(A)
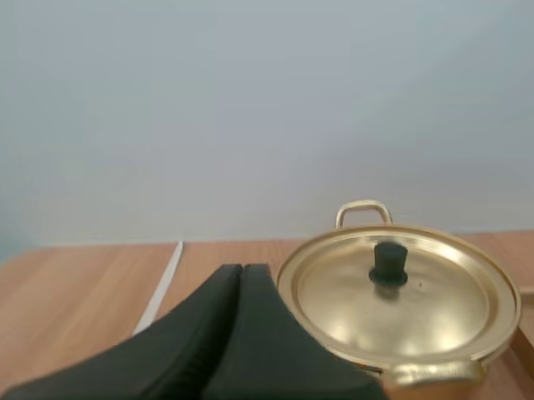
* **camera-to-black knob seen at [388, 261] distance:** 11.2 inches.
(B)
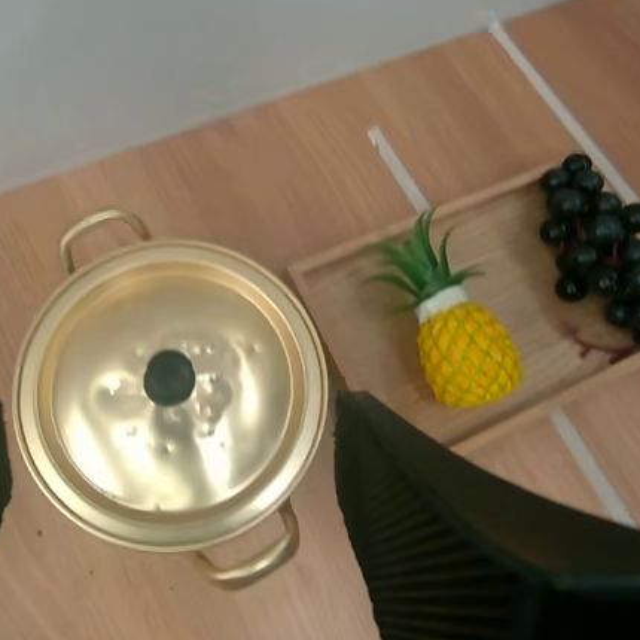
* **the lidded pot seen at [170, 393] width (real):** 6.7 inches.
